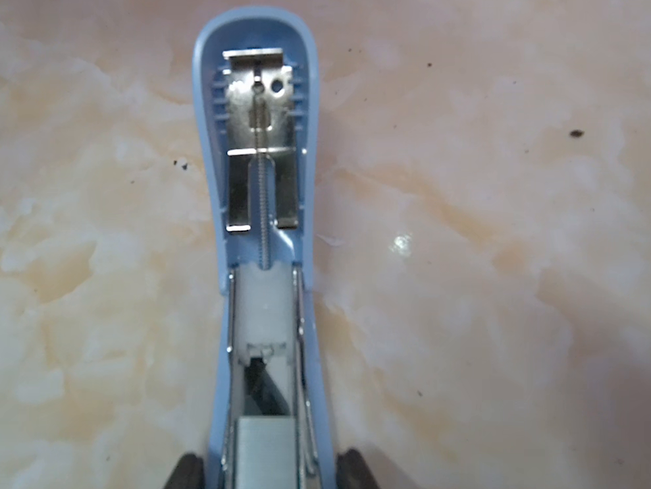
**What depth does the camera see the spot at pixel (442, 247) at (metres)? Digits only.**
0.132

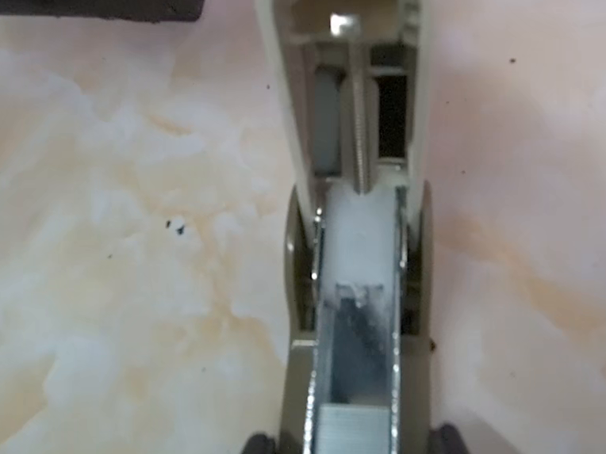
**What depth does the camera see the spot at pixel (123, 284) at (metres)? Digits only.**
0.130

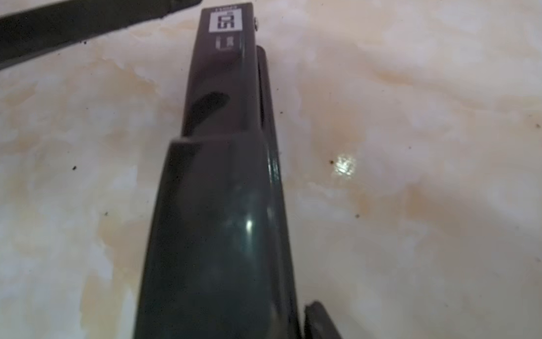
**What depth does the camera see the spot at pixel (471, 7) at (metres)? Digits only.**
0.171

